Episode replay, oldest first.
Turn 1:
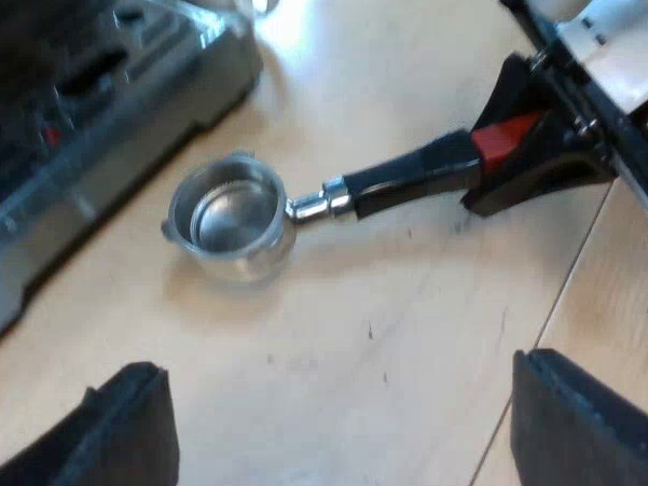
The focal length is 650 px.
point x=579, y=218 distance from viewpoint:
42.4 centimeters
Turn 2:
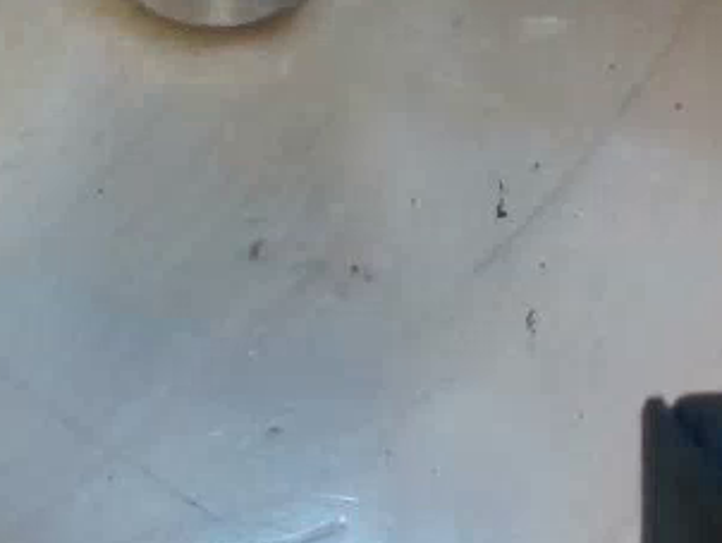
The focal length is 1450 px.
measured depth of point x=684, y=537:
11.7 centimeters
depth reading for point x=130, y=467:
30.2 centimeters
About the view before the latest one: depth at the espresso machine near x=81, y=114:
38.2 centimeters
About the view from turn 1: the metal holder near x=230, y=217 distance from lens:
38.4 centimeters
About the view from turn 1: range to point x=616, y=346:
36.7 centimeters
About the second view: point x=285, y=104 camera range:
33.7 centimeters
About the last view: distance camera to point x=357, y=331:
32.0 centimeters
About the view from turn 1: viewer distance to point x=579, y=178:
33.7 centimeters
